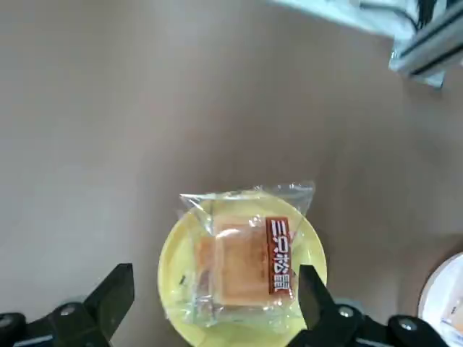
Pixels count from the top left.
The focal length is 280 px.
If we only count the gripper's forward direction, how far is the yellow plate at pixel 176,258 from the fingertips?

Roughly 15.5 centimetres.

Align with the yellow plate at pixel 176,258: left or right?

Left!

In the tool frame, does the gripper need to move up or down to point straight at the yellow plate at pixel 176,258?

Down.

